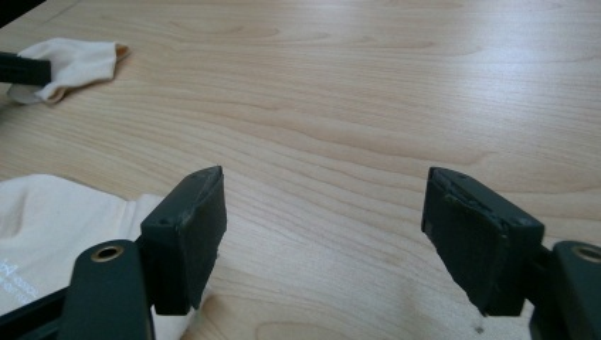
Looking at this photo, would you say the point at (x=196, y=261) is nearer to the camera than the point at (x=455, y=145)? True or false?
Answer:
true
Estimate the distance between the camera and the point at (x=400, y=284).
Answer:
about 13.5 cm
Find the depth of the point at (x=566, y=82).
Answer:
about 18.6 cm
